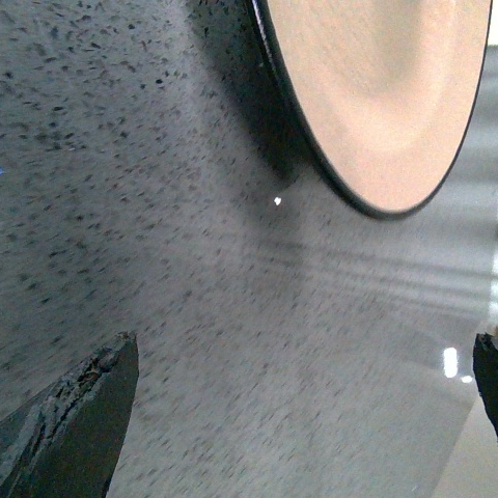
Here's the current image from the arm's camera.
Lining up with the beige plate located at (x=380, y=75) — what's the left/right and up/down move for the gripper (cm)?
right: 4.9 cm, up: 4.5 cm
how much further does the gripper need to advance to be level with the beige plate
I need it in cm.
roughly 14.3 cm
